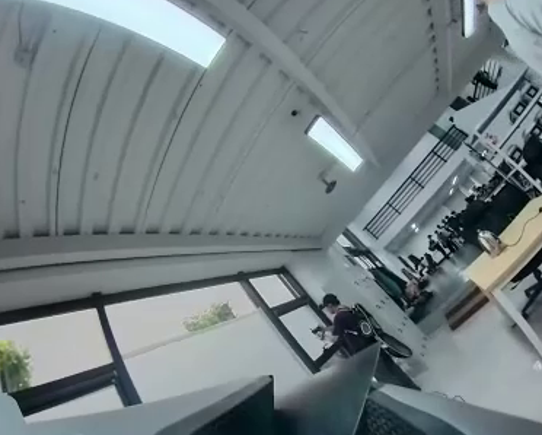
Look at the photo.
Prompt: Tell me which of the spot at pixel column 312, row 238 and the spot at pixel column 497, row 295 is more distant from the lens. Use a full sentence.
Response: As for the spot at pixel column 312, row 238 and the spot at pixel column 497, row 295, the farther away is the spot at pixel column 312, row 238.

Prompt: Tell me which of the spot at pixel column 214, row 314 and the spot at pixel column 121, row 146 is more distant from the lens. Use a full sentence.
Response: As for the spot at pixel column 214, row 314 and the spot at pixel column 121, row 146, the farther away is the spot at pixel column 214, row 314.

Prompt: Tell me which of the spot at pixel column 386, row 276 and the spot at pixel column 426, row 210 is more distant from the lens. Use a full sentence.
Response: As for the spot at pixel column 386, row 276 and the spot at pixel column 426, row 210, the farther away is the spot at pixel column 426, row 210.

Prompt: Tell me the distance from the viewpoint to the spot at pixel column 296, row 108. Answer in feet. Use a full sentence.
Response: The spot at pixel column 296, row 108 has a depth from the camera of 7.1 feet.

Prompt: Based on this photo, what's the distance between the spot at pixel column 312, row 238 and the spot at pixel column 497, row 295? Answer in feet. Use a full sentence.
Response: A string stretched from the spot at pixel column 312, row 238 to the spot at pixel column 497, row 295 would measure 11.5 feet.

